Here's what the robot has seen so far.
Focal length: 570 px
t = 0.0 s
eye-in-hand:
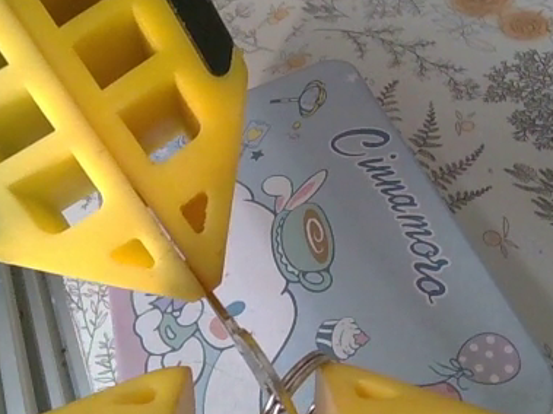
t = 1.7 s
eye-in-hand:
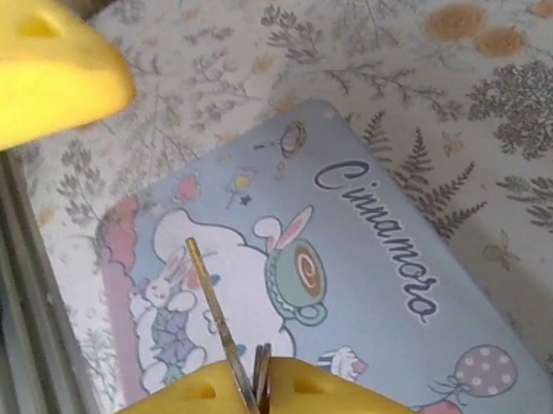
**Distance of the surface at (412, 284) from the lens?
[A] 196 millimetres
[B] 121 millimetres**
A

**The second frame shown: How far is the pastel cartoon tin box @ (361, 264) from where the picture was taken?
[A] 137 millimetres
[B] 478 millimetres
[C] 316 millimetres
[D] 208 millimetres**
D

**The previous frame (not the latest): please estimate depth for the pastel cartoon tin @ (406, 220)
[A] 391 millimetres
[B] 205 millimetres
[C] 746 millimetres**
B

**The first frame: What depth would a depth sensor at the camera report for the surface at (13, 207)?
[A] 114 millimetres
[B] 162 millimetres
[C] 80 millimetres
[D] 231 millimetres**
C

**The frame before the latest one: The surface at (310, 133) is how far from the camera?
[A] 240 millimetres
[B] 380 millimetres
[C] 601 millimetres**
A

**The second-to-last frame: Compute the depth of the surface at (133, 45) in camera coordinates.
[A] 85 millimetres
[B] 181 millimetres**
A

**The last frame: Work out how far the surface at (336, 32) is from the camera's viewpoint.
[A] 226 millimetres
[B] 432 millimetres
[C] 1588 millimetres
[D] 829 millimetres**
B

